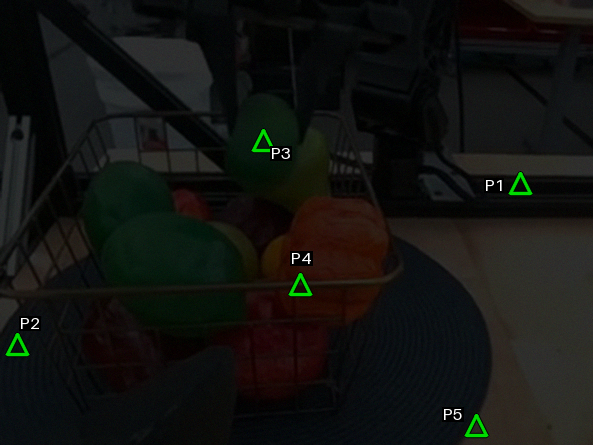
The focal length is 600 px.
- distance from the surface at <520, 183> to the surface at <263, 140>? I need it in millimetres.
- 389 millimeters
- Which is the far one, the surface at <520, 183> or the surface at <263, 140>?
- the surface at <520, 183>
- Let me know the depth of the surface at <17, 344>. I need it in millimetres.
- 456 millimeters
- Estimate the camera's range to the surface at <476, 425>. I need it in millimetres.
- 377 millimeters
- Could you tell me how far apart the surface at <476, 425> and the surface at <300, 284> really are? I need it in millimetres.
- 171 millimeters
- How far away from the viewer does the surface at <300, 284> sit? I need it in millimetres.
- 310 millimeters
